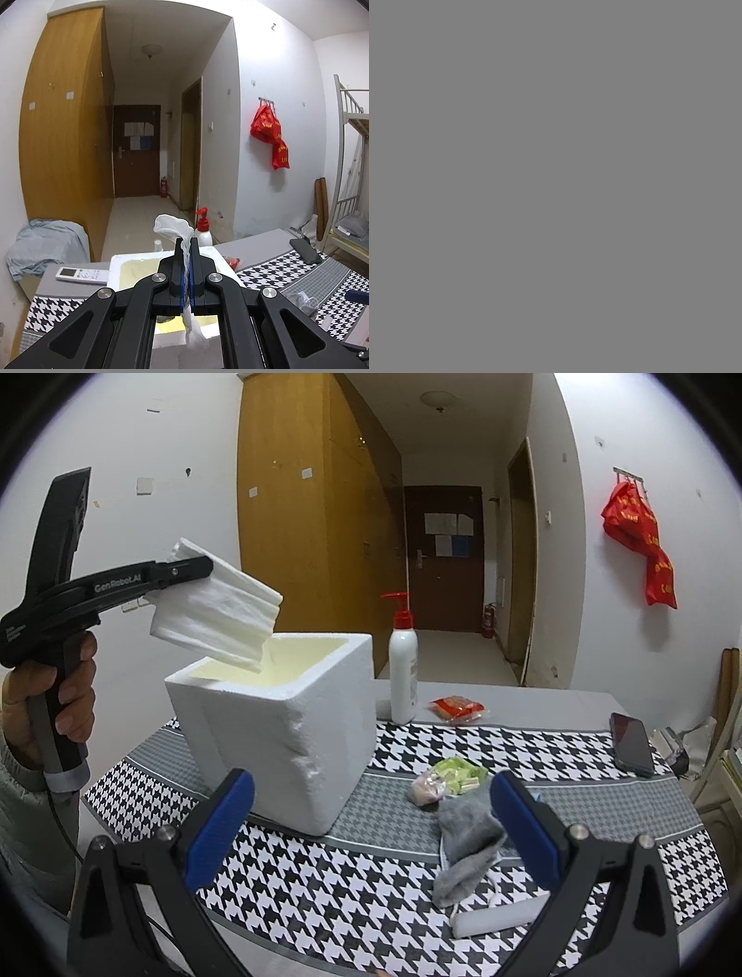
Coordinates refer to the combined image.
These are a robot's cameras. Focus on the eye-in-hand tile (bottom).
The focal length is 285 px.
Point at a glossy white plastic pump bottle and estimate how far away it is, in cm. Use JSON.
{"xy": [402, 670], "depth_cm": 40.9}
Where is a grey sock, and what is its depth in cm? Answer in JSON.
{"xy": [468, 838], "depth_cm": 19.8}
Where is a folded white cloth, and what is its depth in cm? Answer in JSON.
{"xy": [218, 614], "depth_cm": 21.1}
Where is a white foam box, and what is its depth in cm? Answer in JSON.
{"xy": [283, 740], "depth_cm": 20.9}
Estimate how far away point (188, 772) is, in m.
0.35
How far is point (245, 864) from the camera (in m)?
0.22
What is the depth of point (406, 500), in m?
3.21
